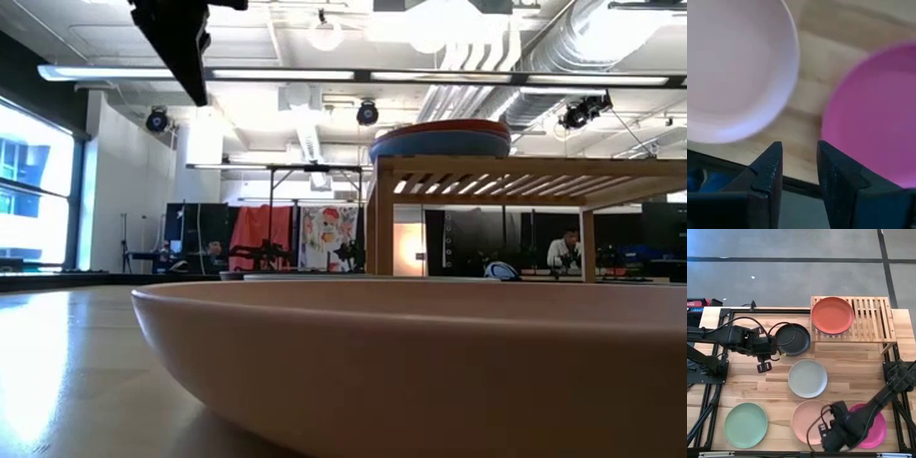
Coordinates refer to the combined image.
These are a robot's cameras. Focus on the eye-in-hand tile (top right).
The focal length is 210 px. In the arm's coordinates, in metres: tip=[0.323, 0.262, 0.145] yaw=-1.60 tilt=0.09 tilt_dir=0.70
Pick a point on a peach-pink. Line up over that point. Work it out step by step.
Peach-pink: at (706, 63)
Where the gripper would land: (796, 93)
Offset right in the picture ≈ -0.108 m
Offset up in the picture ≈ 0.036 m
Picture right, in the arm's axes = (cos(yaw), sin(yaw)) = (cos(-1.60), sin(-1.60)) = (-0.029, -1.000)
Picture up, in the arm's axes = (-sin(yaw), cos(yaw)) = (1.000, -0.029)
Move = offset right × picture right + offset up × picture up = -0.108 × (-0.029, -1.000) + 0.036 × (1.000, -0.029) = (0.039, 0.107) m
New position = tip + move = (0.323, 0.262) + (0.039, 0.107) = (0.362, 0.369) m
Distance to move = √(0.039² + 0.107²) = 0.114 m
Lined up before the move (within 0.02 m)? 0.114 ≥ 0.02, so no
